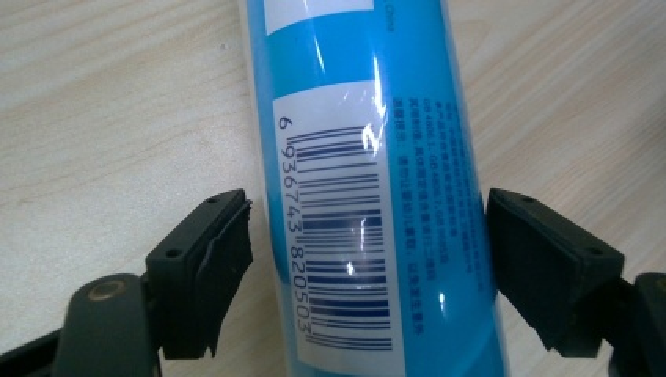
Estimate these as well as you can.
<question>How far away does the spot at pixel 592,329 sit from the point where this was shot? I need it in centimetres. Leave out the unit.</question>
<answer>6.5</answer>
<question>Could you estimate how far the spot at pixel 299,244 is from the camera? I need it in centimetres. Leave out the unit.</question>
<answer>7.5</answer>
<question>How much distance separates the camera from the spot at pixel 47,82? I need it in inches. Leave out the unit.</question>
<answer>4.3</answer>
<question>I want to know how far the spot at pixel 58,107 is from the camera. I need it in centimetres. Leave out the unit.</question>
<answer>10.8</answer>
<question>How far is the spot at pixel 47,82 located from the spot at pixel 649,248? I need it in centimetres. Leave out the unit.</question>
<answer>25.4</answer>
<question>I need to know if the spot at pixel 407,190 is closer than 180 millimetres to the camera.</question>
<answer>Yes</answer>
